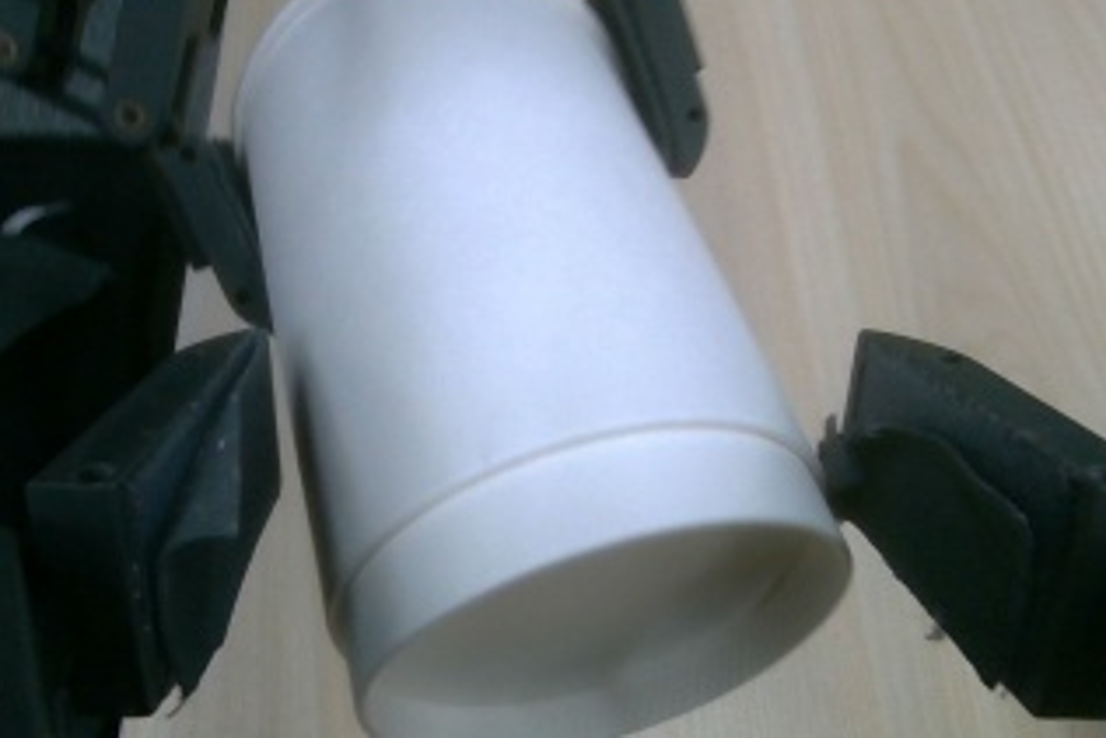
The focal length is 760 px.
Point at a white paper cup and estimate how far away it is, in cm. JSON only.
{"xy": [586, 557], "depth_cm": 7.8}
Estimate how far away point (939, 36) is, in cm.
29.3
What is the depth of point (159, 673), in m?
0.068
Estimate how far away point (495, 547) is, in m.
0.078
